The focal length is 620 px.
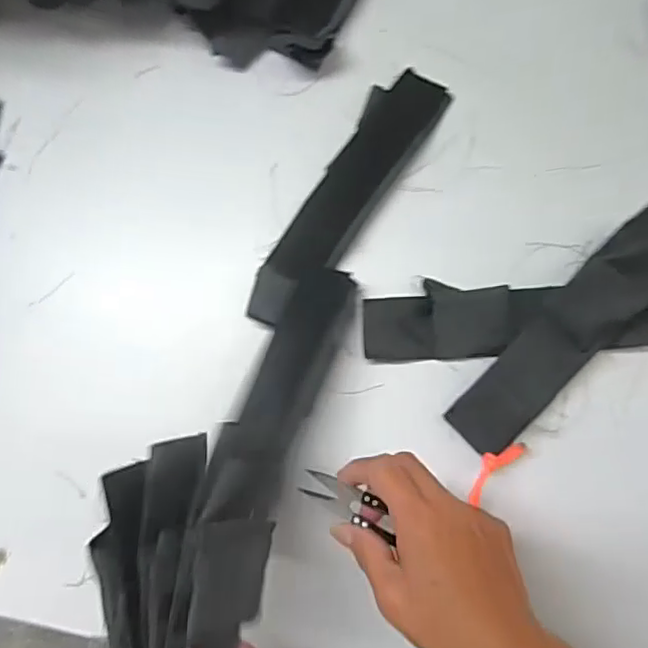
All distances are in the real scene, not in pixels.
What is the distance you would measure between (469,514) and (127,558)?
17.0 centimetres

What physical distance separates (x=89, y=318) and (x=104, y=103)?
17.2cm

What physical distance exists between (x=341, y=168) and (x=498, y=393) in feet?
0.656

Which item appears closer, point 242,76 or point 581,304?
point 581,304

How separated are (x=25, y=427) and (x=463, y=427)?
1.097 feet

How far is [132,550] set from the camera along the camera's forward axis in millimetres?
297

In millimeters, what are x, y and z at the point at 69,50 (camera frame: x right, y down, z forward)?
(-206, -221, 499)

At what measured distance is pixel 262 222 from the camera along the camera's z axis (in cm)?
48.0

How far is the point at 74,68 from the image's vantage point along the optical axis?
0.497 meters

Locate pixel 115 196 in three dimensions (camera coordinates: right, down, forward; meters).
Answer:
(-0.167, -0.102, 0.494)

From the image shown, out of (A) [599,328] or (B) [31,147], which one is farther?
(B) [31,147]

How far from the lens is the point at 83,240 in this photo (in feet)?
1.606

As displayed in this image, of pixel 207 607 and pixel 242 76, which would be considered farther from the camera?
pixel 242 76

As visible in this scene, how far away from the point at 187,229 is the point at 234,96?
11.3cm

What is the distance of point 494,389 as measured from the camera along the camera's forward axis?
0.427 metres

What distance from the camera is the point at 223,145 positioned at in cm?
48.9

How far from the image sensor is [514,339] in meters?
0.423

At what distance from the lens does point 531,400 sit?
42.0cm

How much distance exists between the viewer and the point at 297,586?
468 millimetres

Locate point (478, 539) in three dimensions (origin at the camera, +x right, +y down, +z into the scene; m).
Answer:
(0.076, 0.106, 0.305)

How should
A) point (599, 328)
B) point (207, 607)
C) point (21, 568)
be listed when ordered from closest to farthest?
point (207, 607), point (599, 328), point (21, 568)

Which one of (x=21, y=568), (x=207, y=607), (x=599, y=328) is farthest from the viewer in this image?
(x=21, y=568)

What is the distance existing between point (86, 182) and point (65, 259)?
64 mm
